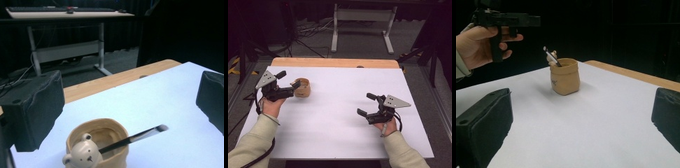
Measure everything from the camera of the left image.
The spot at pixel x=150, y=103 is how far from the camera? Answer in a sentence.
From the lens, the spot at pixel x=150, y=103 is about 1.3 feet away.
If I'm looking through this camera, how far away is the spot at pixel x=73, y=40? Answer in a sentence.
The spot at pixel x=73, y=40 appears at a camera distance of 6.4 feet.
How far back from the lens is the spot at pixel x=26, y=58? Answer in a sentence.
Measured from the camera, the spot at pixel x=26, y=58 is 6.4 feet away.
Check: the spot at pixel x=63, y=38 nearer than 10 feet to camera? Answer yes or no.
Yes
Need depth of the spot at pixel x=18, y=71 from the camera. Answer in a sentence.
The spot at pixel x=18, y=71 is at a depth of 6.4 feet.
